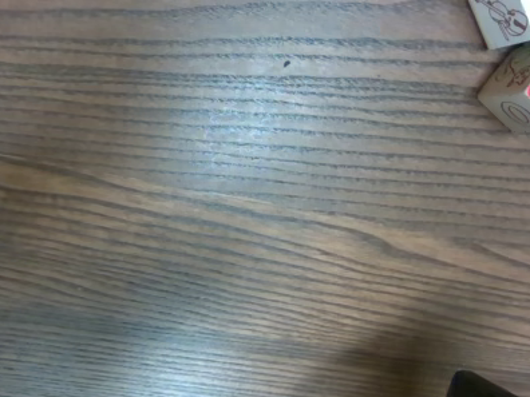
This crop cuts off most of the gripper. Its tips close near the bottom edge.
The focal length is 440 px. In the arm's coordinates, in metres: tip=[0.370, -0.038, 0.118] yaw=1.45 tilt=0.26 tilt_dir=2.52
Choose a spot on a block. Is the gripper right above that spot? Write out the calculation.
Block: pixel (513, 20)
Going straight down, the gripper lands at: (176, 252)
Offset right in the picture ≈ 0.146 m
Offset up in the picture ≈ 0.107 m
Picture right, in the arm's axes = (cos(yaw), sin(yaw)) = (cos(1.45), sin(1.45)) = (0.121, 0.993)
Picture up, in the arm's axes = (-sin(yaw), cos(yaw)) = (-0.993, 0.121)
Move = offset right × picture right + offset up × picture up = 0.146 × (0.121, 0.993) + 0.107 × (-0.993, 0.121) = (-0.089, 0.158) m
Goal = tip + move = (0.370, -0.038) + (-0.089, 0.158) = (0.281, 0.120) m
Length of the move = √((-0.089)² + 0.158²) = 0.181 m
Lined up (within 0.02 m)? 0.181 ≥ 0.02, so no
